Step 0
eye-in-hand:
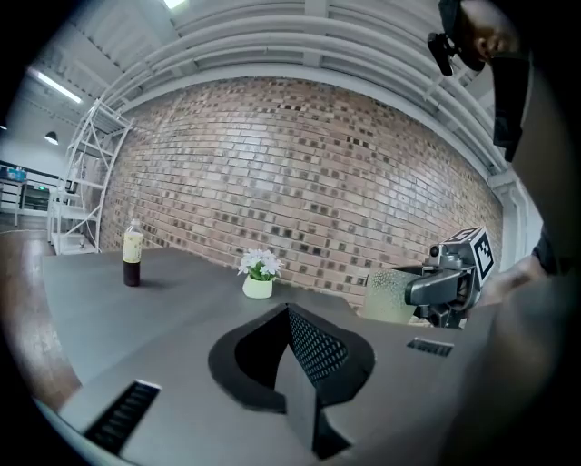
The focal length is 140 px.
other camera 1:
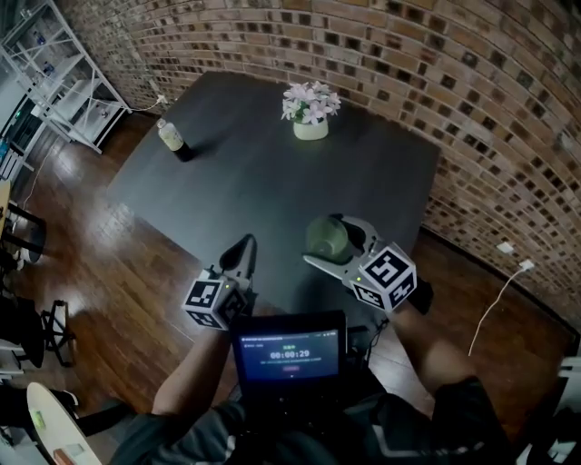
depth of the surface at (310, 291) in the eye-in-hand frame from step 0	76 centimeters
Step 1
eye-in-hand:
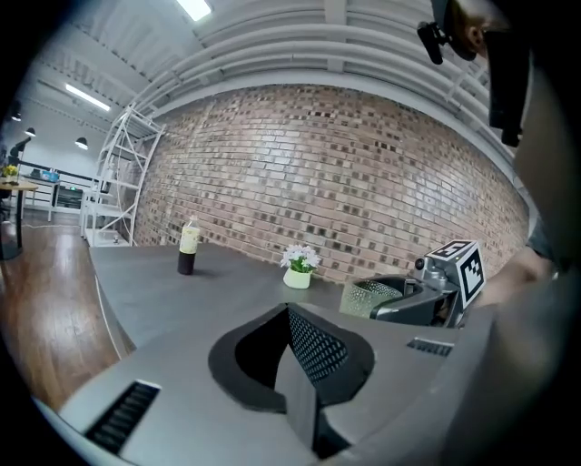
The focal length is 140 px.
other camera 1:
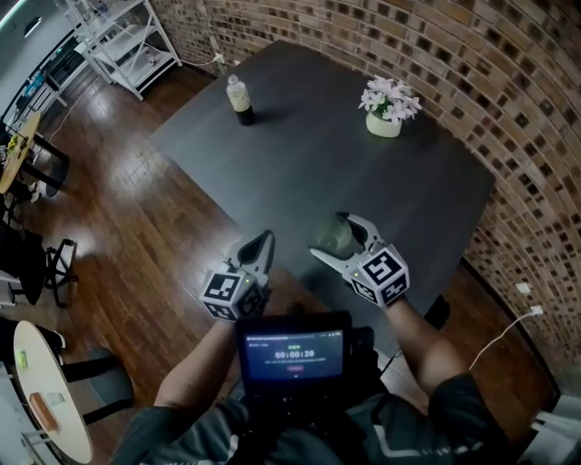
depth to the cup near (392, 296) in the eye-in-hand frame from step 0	12 centimeters
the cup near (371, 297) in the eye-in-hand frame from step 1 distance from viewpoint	13 centimeters
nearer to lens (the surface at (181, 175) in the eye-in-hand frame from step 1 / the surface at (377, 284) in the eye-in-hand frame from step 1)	the surface at (377, 284) in the eye-in-hand frame from step 1
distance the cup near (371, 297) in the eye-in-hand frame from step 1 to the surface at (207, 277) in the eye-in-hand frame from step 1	54 centimeters
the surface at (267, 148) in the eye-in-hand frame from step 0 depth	80 centimeters
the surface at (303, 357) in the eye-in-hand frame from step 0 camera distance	7 centimeters
